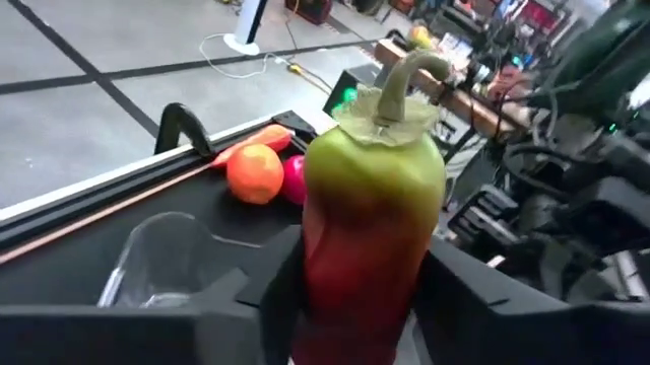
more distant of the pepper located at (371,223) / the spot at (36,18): the spot at (36,18)
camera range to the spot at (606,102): 128.4 cm
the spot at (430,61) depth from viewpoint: 7.6 cm
